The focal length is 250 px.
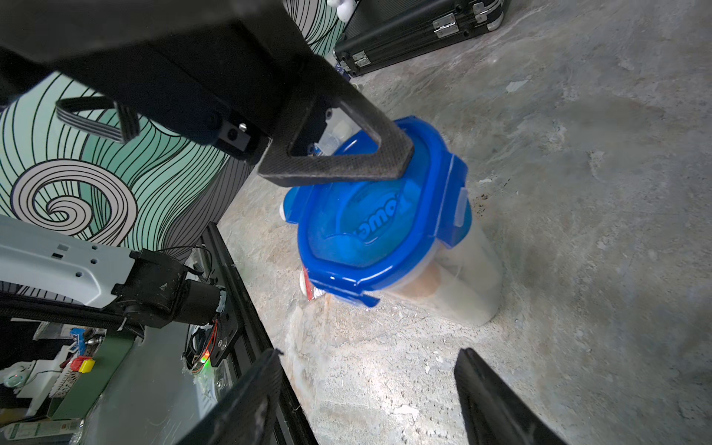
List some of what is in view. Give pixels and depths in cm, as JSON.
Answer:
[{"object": "blue lid", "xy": [385, 216], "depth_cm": 10.9}]

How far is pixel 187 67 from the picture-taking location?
0.097 metres

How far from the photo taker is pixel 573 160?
0.697ft

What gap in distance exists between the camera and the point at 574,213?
19.6cm

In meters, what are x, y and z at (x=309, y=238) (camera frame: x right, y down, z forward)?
(-0.027, 0.009, 0.129)

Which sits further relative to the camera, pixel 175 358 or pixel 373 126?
pixel 175 358

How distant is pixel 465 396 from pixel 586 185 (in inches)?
7.97

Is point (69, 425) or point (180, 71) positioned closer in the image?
point (180, 71)

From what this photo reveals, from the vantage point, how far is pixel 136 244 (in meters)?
0.606

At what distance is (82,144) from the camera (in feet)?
1.638

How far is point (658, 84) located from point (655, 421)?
0.227m

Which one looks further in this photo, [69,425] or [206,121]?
[69,425]

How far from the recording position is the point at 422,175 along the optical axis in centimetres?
10.5

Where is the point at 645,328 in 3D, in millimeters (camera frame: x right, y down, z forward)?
(170, 61, 150)

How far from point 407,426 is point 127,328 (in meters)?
0.721

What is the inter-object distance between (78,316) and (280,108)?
755mm

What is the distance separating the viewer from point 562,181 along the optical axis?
21.1 centimetres

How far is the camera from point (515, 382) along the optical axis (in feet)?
0.570
